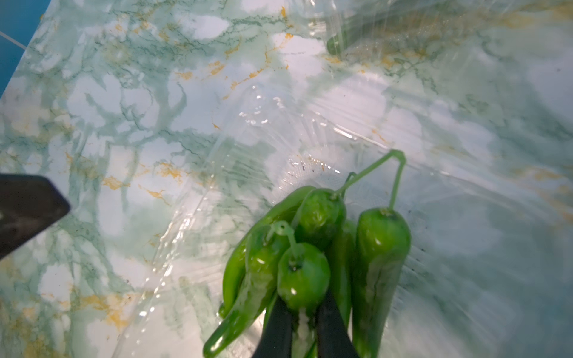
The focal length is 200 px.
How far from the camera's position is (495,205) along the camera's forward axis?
0.11 metres

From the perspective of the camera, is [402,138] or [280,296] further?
[402,138]

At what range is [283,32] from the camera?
6.41 inches

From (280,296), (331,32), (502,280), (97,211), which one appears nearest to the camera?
(280,296)

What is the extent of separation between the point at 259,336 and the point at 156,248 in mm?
106

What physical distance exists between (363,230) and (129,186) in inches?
8.16

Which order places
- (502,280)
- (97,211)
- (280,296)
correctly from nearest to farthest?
(280,296) → (502,280) → (97,211)

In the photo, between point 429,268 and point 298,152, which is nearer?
point 429,268

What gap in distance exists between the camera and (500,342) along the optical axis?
0.333 ft

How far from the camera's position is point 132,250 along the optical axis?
0.564ft

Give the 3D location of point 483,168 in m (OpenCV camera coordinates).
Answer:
(0.105, -0.003, 0.114)

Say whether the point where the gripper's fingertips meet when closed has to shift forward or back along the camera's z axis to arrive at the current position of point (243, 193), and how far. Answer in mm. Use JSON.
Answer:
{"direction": "forward", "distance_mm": 57}

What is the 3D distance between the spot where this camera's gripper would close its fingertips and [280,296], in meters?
0.02

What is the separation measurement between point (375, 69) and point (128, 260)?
24.3 cm

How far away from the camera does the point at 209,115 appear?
171 millimetres

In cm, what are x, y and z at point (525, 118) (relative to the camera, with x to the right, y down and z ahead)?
(12.8, -2.9, 11.2)

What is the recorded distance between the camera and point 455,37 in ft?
0.42

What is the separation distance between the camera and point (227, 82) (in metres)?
0.17

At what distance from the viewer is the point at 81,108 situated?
0.716ft

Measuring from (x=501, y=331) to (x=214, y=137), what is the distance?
0.692ft

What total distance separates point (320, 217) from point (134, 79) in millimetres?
234

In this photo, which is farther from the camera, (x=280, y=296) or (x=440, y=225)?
(x=440, y=225)

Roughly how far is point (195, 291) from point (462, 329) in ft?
0.56

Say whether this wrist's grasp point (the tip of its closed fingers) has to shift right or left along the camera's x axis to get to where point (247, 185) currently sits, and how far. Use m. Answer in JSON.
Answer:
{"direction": "left", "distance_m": 0.038}

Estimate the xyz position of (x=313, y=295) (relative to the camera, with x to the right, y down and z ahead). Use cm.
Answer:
(0.6, 3.9, 7.0)

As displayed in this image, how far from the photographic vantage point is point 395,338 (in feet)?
0.37

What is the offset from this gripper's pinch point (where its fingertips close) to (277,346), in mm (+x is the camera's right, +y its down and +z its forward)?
(-6, -4, -37)
